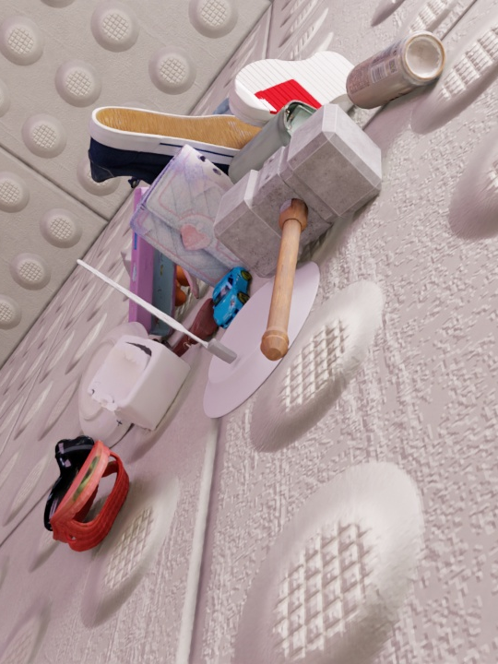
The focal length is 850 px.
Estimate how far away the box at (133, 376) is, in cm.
102.3
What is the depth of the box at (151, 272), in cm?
122.0
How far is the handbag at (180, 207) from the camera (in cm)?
105.4
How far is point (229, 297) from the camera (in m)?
0.984
